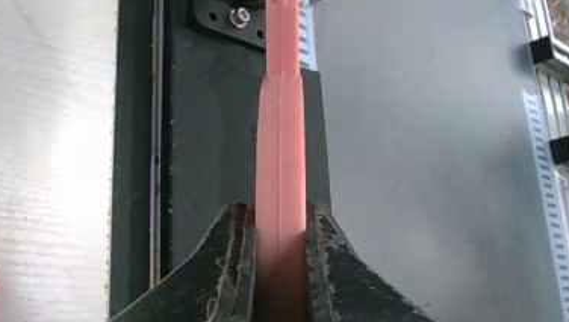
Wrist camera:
Find out if point (200, 251) is farther than 0.054 m from the camera
yes
depth from camera for point (27, 8)
(Unit: m)
around 0.338 m
How far apart, point to point, are point (200, 251) and point (230, 183) (m)?
around 0.294 m
For this image, is the camera closer to point (55, 216) or not, when compared with point (198, 315)?
no
camera distance: point (230, 183) less than point (500, 292)?
yes
Judging from the image, how far is point (500, 292) from point (27, 8) (m)?
around 0.452 m
how far away is point (509, 50) from the camera in this shot
(Unit: m)
around 0.731 m
